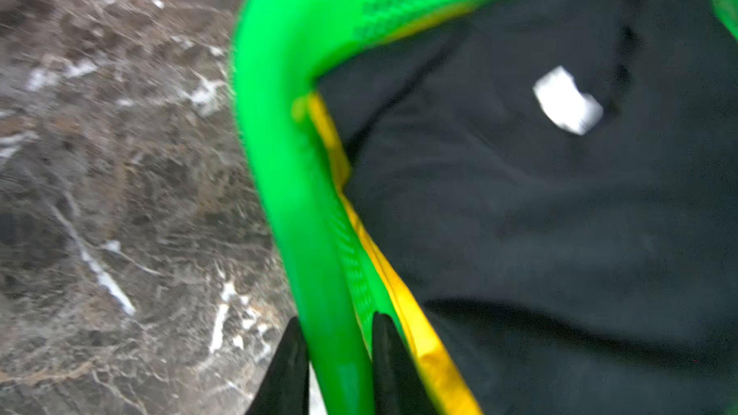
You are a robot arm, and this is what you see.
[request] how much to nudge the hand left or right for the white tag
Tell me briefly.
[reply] 5.5 inches right or so.
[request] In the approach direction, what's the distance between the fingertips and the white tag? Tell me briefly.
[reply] 4.1 inches.
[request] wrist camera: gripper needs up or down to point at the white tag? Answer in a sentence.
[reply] That's a move up.
